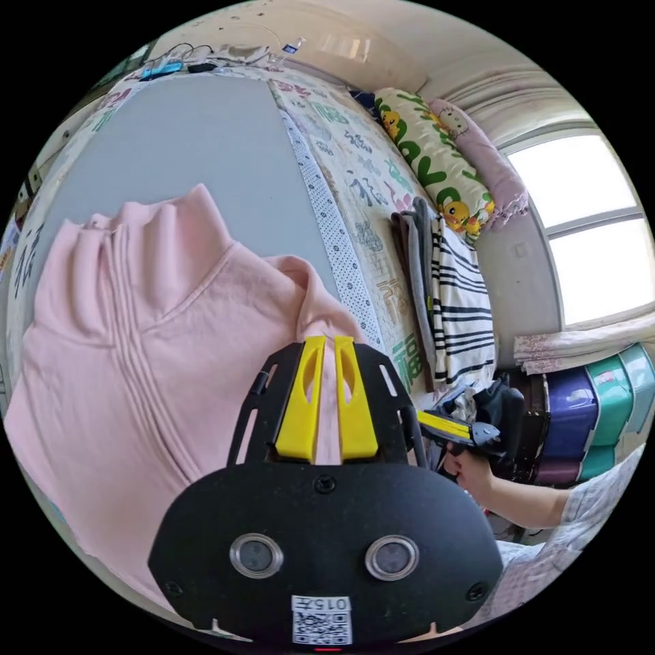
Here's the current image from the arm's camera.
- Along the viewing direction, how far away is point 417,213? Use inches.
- 12.7in
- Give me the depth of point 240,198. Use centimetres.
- 18.7cm
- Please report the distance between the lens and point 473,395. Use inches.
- 12.4in
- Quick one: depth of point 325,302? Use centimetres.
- 19.3cm
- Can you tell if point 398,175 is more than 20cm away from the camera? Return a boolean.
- true
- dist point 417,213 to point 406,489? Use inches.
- 17.1in
